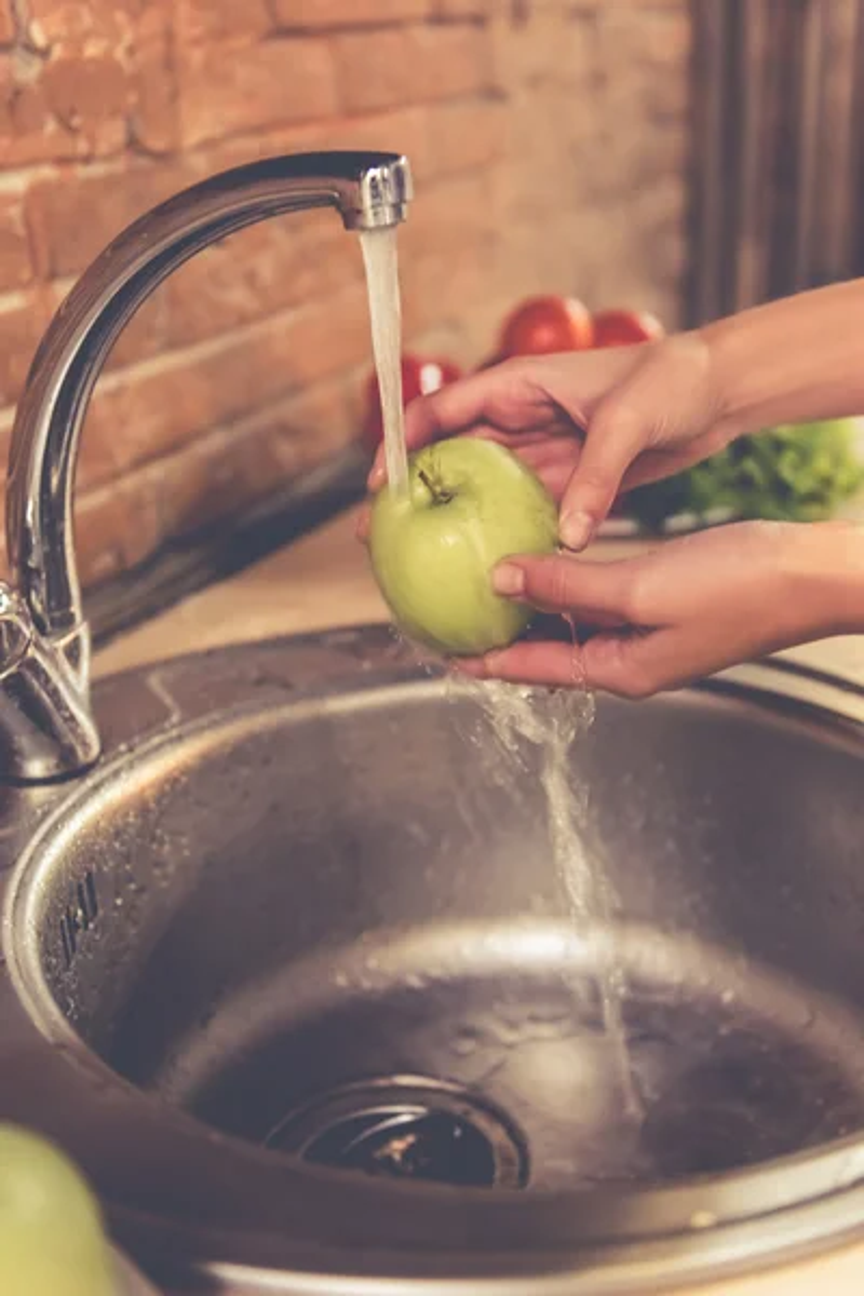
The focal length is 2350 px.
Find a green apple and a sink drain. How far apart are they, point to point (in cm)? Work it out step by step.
Green apple: at (459, 543), depth ≈ 93.5 cm
Sink drain: at (407, 1135), depth ≈ 97.1 cm
Difference across the image ≈ 24.4 cm
Depth difference = 97.1 − 93.5 = 3.6 cm
Total distance = √(difference across the image² + depth difference²) = √(24.4² + 3.6²) = 24.7 cm
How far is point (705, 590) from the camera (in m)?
0.896
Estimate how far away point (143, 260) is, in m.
0.907
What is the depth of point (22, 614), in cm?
93.4
